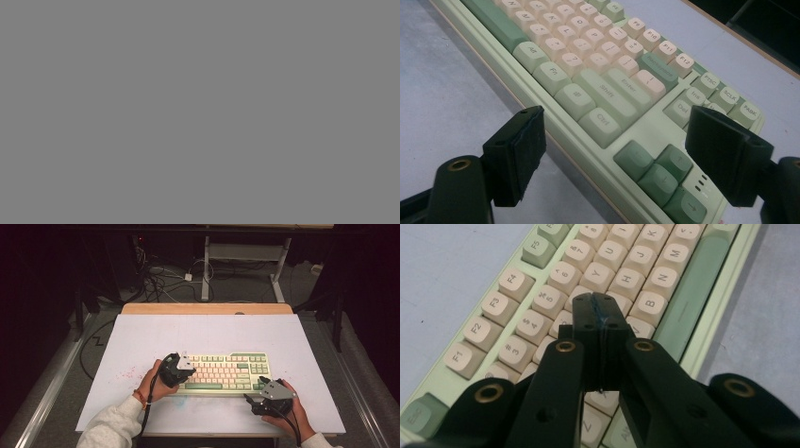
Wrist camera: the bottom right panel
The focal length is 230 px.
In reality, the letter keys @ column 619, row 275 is 1.6 centimetres wide.
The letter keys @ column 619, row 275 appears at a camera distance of 13.9 centimetres.
